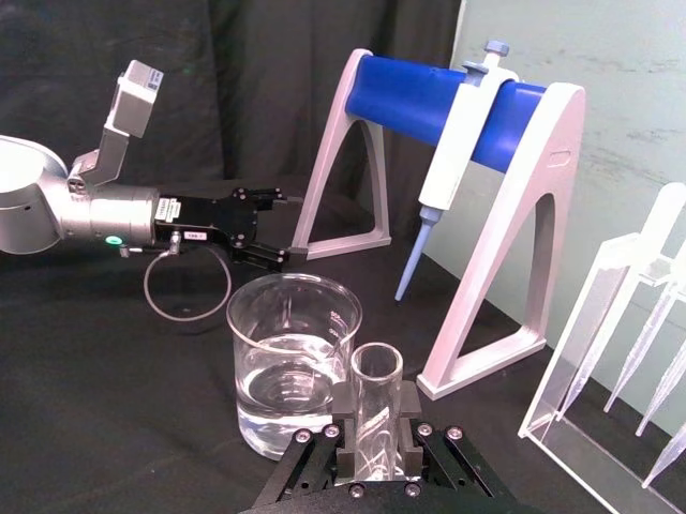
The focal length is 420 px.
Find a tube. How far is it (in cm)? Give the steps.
Pixel: (377, 361)
Edges: (356, 411), (399, 411)
Apparent size = 399 - 356 = 43 px
Actual size ≈ 1.4 cm
Depth = focal length × actual size / apparent size = 420 × 1.4 / 43 = 13.7 cm
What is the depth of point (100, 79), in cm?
69.0
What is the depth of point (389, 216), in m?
1.070
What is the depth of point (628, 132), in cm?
63.2
